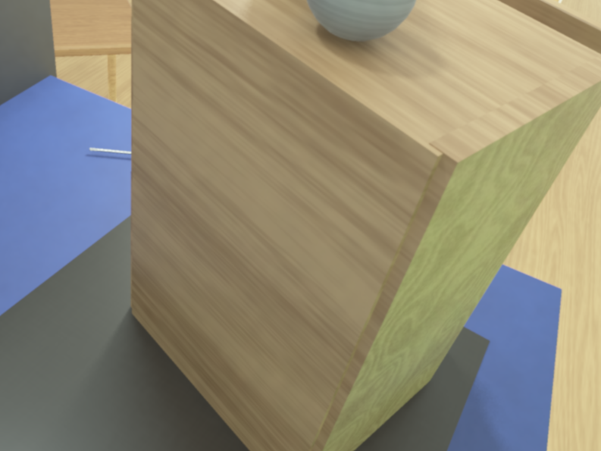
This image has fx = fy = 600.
How far from the camera would you say point (521, 267) is?

201.4 centimeters

From the camera, how far is point (347, 54)?

29.7 centimeters

What's the camera depth reading for point (166, 355)?

54.8 centimeters

Let me know the depth of point (176, 205).

42.7 centimeters

How far away from the viewer does point (392, 408) sit?

52.8 centimeters

Camera distance of point (202, 327)?

47.3 centimeters

Distance of point (278, 448) from the lens?

45.9 centimeters

